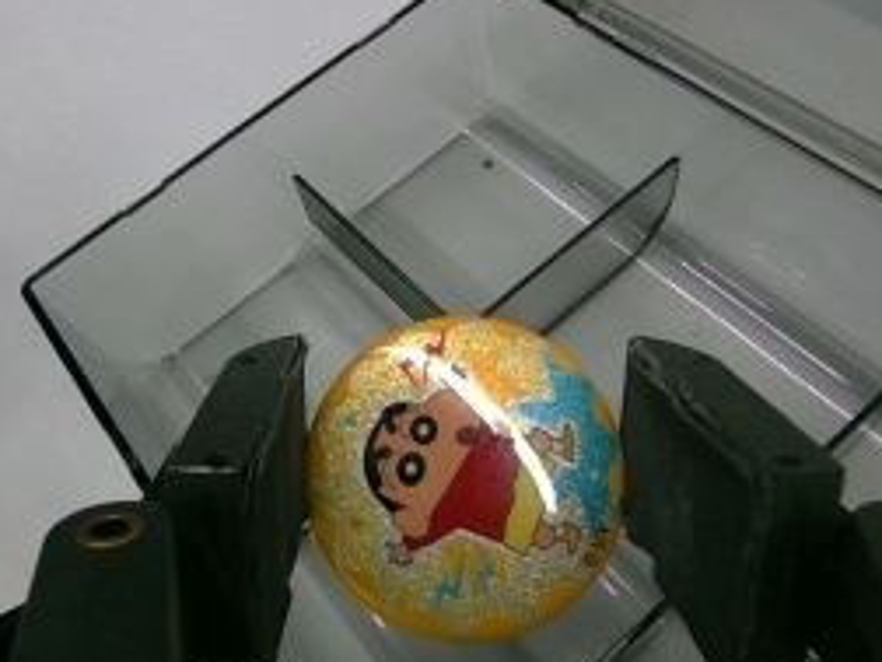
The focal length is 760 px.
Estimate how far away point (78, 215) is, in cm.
22.3
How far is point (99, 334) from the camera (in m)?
0.17
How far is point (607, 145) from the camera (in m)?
0.18
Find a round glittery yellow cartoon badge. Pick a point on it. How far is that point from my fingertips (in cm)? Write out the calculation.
Where the fingertips would meet: pixel (458, 390), depth ≈ 11.2 cm
Round glittery yellow cartoon badge: pixel (463, 453), depth ≈ 8.6 cm
Ahead = object depth - fingertip depth = 8.6 - 11.2 = -2.6 cm
Right of the fingertips ≈ -0.1 cm
Down from the fingertips ≈ 0.6 cm
Distance = √(ahead² + right² + down²) = √((-2.6)² + (-0.1)² + 0.6²) = 2.7 cm
